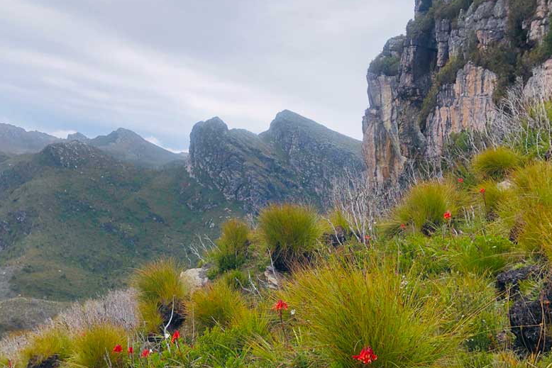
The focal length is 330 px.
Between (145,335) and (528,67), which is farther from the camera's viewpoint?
(528,67)

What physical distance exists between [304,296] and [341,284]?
53cm

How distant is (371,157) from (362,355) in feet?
190

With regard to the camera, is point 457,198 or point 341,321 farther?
point 457,198

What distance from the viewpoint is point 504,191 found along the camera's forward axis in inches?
187

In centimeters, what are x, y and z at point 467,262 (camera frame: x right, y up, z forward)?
(190, -78, 337)

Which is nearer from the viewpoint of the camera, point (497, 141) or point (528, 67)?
point (497, 141)

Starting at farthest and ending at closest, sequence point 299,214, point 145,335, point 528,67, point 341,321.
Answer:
point 528,67 → point 299,214 → point 145,335 → point 341,321

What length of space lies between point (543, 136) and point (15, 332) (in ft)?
59.3

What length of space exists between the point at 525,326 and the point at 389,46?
66603 mm

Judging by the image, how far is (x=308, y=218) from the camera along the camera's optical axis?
6.12m

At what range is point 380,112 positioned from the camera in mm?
55505

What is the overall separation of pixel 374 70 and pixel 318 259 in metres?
57.8

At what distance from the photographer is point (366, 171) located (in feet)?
166

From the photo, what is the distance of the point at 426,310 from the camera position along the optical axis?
2276 mm

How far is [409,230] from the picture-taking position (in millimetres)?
5391

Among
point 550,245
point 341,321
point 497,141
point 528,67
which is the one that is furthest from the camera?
point 528,67

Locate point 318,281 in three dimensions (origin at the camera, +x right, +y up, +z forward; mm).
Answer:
(335, -768, 2619)

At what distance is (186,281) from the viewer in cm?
678

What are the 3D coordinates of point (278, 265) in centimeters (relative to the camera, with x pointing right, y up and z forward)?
(4, -153, 618)

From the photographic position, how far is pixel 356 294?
2089mm

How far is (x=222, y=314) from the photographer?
431 cm

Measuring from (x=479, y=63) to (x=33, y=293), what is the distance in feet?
311
